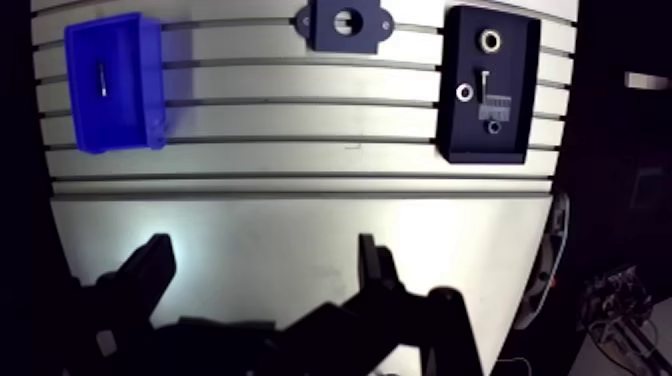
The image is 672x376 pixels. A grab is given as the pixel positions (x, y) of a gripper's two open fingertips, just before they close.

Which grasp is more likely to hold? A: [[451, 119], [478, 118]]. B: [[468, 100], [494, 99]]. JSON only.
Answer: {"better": "B", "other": "misses"}

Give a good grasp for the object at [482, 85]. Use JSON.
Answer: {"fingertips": [[469, 86], [493, 86]]}

